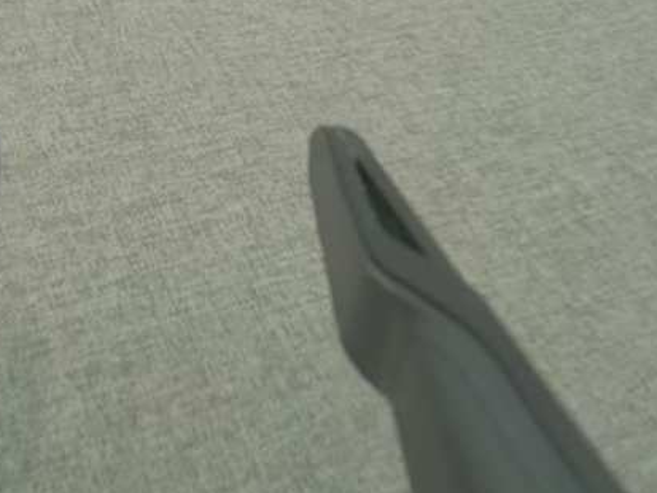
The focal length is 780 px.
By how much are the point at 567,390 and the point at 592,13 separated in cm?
12.6

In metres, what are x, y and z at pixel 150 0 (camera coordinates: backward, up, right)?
(-0.192, 0.064, -0.045)

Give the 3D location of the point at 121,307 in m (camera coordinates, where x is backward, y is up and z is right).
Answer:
(-0.140, -0.011, -0.037)

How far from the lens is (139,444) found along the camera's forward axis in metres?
0.129

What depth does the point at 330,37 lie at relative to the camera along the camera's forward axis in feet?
0.661

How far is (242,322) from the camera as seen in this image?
0.146 metres

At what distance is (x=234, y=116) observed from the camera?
0.573 feet

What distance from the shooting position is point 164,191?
0.516 feet

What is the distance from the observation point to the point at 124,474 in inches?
4.93

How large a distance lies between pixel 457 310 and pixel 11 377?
8.1 cm

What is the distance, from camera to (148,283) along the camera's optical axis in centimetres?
14.4

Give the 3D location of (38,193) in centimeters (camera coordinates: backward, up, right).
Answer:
(-14.8, 1.0, -5.6)

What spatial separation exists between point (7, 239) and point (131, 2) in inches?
3.16

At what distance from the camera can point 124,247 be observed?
147 millimetres

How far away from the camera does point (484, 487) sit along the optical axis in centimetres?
7.0
